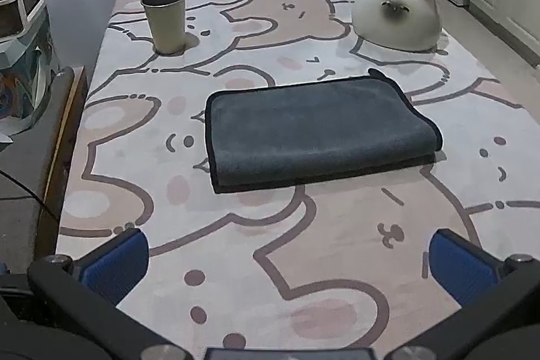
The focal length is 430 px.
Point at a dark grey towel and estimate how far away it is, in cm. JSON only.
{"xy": [319, 134], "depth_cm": 56.8}
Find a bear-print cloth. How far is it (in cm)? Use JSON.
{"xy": [490, 174], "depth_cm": 52.7}
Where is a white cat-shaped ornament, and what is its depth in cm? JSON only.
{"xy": [397, 12], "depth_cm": 74.2}
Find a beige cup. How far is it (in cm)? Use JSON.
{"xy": [166, 21], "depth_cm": 72.1}
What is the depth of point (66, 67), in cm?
117.3
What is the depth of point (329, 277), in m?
0.417
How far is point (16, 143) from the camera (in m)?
0.874
